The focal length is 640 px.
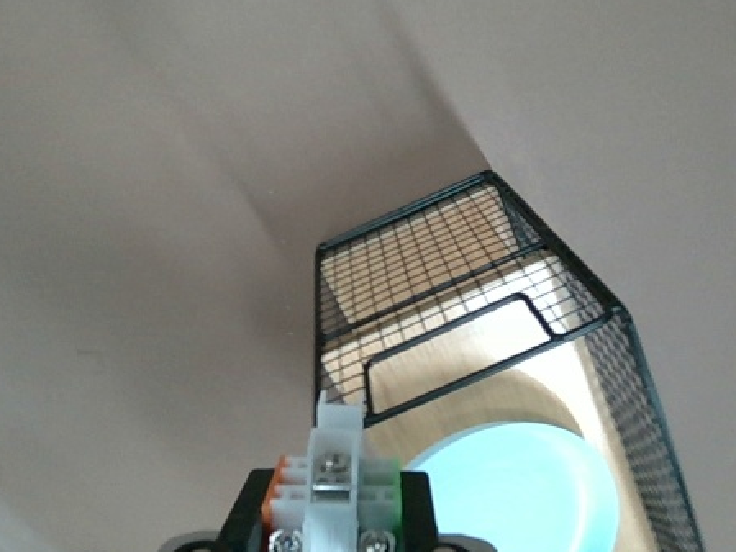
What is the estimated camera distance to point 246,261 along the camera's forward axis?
0.529 meters

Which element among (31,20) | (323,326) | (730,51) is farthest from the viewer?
(730,51)

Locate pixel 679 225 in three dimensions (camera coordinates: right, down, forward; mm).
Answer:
(267, -44, 540)

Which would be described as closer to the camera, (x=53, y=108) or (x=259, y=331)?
(x=53, y=108)

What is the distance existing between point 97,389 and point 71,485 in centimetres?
11.7

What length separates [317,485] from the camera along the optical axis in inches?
5.19

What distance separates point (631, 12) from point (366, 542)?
0.465 metres

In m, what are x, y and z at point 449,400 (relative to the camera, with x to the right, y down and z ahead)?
(0.053, 0.080, 0.405)

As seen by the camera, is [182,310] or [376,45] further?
[182,310]

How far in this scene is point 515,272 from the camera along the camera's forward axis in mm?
368

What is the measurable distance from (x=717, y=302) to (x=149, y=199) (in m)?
0.503

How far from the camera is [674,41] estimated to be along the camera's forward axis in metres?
0.480

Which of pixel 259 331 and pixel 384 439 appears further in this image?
pixel 259 331

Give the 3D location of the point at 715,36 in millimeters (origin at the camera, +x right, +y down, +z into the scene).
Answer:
(265, -182, 480)

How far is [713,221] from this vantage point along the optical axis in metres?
0.540

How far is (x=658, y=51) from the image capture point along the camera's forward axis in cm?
48.2

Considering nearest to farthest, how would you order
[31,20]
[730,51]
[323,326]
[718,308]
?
1. [323,326]
2. [31,20]
3. [730,51]
4. [718,308]

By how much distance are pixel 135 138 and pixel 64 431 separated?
28.5cm

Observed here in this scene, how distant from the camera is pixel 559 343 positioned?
0.944 feet

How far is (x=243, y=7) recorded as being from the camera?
45.4 centimetres

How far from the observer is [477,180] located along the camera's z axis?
0.508m

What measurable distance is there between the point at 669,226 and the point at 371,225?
0.257 m

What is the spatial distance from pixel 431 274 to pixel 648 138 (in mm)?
239
